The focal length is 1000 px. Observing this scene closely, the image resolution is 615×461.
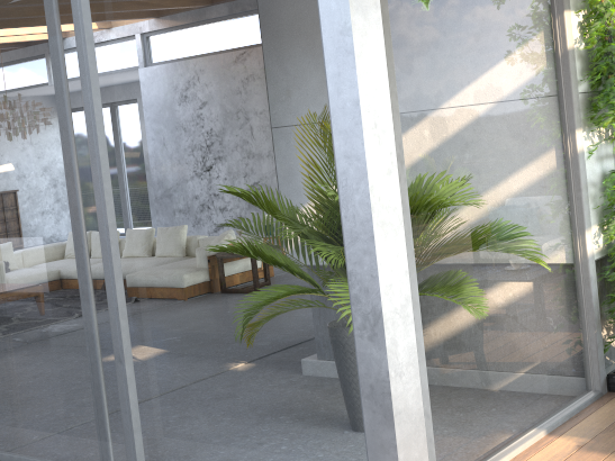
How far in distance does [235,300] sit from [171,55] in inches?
45.6

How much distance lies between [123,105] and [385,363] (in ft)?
6.17

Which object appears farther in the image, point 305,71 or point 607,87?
point 607,87

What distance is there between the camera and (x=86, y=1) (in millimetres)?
4830

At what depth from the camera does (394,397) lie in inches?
156

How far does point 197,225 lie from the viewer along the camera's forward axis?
15.3ft

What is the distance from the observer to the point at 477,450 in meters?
4.53

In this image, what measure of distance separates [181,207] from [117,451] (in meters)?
1.33

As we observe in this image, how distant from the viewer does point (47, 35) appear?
502 centimetres

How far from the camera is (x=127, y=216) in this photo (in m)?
4.95

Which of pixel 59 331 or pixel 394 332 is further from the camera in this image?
pixel 59 331

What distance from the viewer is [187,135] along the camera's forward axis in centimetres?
461

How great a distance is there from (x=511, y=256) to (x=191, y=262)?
5.03 ft

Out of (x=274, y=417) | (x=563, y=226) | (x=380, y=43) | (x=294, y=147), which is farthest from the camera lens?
(x=563, y=226)

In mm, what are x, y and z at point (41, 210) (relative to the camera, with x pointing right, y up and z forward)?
(-1367, 105, 5254)

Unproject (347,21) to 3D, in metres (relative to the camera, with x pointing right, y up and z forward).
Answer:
(0.16, 0.80, 3.81)

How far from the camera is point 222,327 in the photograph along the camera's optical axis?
4639mm

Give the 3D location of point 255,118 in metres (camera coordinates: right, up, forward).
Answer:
(-0.22, 0.48, 4.32)

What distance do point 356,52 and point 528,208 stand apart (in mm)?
1589

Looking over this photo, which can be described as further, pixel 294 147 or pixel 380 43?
pixel 294 147

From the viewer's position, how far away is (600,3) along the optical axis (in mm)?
5284

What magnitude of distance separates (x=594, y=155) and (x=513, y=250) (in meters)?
1.08

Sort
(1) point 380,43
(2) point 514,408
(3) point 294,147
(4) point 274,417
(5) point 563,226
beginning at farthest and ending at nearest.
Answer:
(5) point 563,226 > (2) point 514,408 > (4) point 274,417 > (3) point 294,147 > (1) point 380,43
